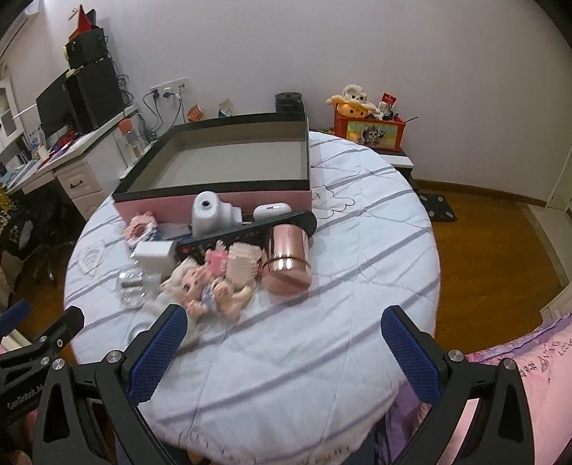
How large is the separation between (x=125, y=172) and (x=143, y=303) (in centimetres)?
114.9

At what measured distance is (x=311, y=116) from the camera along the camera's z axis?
1161mm

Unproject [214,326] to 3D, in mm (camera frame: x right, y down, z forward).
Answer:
(-66, 87, 195)

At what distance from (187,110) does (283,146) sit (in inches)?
41.12

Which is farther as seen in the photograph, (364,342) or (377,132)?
(377,132)

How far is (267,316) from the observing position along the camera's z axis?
7.88 inches

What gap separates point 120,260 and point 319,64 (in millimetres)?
1193

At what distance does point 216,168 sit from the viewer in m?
0.38

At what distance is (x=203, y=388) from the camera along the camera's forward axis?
15.4cm

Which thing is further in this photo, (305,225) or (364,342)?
(305,225)

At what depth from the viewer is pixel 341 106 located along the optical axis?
0.90 metres

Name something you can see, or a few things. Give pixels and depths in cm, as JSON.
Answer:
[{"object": "doll", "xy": [201, 282], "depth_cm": 19.4}, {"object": "earbud case", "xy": [272, 210], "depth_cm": 24.4}, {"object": "black remote", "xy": [246, 234], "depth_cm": 22.9}, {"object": "rose-gold cylinder", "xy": [287, 262], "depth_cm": 20.0}, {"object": "round table", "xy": [325, 341], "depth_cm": 18.1}, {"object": "orange toy box", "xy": [370, 130], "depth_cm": 96.9}]

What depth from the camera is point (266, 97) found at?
1.09 m

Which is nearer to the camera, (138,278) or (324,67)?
(138,278)

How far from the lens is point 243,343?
18.4cm

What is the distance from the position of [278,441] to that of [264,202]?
242mm

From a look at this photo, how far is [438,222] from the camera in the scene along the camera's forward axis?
1246mm

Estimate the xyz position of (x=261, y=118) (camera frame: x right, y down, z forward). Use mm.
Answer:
(-47, -222, 411)
